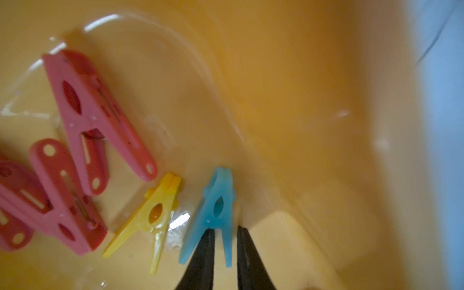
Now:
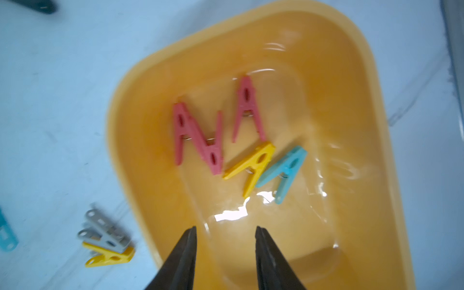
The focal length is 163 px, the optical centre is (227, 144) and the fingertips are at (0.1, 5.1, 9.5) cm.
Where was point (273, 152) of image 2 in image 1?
[175, 195]
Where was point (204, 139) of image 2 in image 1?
[33, 203]
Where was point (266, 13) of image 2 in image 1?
out of view
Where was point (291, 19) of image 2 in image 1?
out of view
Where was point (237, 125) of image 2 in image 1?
[87, 159]
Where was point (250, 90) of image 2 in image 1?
[74, 85]
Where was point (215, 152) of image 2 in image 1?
[63, 221]
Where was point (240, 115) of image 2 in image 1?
[81, 142]
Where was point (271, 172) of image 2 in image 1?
[187, 234]
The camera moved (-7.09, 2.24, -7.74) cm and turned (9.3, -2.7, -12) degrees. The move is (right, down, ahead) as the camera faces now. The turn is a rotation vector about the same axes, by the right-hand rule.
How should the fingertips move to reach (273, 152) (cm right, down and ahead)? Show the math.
Match in image 1: (175, 195)
Lens distortion: small
Corrected for the turn = (175, 195) rotated by (-9.3, 2.7, 12) degrees = (168, 213)
Shift in x = 168 - 273 = -105 px
Pixels from centre = 168 - 227 = -59 px
Depth = (focal length × move right - pixels from centre × move ahead) / shift = (163 × (-7.09) - (-59) × (-7.74)) / (-105) = (-1155.67 - 456.66) / (-105) = -1612.33 / (-105) = 15.4 cm
Right of the camera = (x - centre x) × depth / focal length = (273 - 227) × 15.4 / 163 = 4.3 cm
Down from the camera = (y - centre y) × depth / focal length = (152 - 144) × 15.4 / 163 = 0.8 cm
From the fingertips = (right, down, depth) - fingertips = (4.3, 0.8, 15.4) - (0.1, 5.1, 9.5) = (4.2, -4.3, 5.9) cm
If I closed now, would that point be between the fingertips? no
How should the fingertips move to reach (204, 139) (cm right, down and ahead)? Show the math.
Match in image 1: (33, 203)
Lens distortion: small
Corrected for the turn = (33, 203) rotated by (-9.3, 2.7, 12) degrees = (31, 188)
Shift in x = 31 - 204 = -173 px
Pixels from centre = 31 - 227 = -196 px
Depth = (focal length × move right - pixels from centre × move ahead) / shift = (163 × (-7.09) - (-196) × (-7.74)) / (-173) = (-1155.67 - 1517.04) / (-173) = -2672.71 / (-173) = 15.4 cm
Right of the camera = (x - centre x) × depth / focal length = (204 - 227) × 15.4 / 163 = -2.2 cm
Down from the camera = (y - centre y) × depth / focal length = (139 - 144) × 15.4 / 163 = -0.5 cm
From the fingertips = (right, down, depth) - fingertips = (-2.2, -0.5, 15.4) - (0.1, 5.1, 9.5) = (-2.3, -5.6, 5.9) cm
If I closed now, would that point be between the fingertips? no
